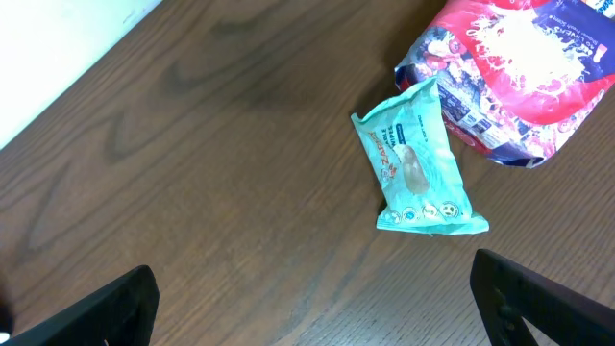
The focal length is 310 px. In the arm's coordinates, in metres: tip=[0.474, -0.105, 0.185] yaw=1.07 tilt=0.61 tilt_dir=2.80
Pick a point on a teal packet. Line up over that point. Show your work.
Teal packet: pixel (402, 131)
Where the gripper would land: (328, 245)
Offset right in the image ~ 0.062 m
Offset up in the image ~ 0.093 m
Image right, in the arm's axes = (cos(yaw), sin(yaw)) = (cos(1.07), sin(1.07)) = (0.480, 0.877)
Image up, in the arm's axes = (-sin(yaw), cos(yaw)) = (-0.877, 0.480)
Move = offset right * image right + offset up * image up = 0.062 * (0.480, 0.877) + 0.093 * (-0.877, 0.480) = (-0.052, 0.099) m
Goal = tip + move = (0.474, -0.105) + (-0.052, 0.099) = (0.422, -0.006) m
Distance to move = sqrt((-0.052)**2 + 0.099**2) = 0.112 m
Already lined up (within 0.02 m)? 0.112 >= 0.02, so no
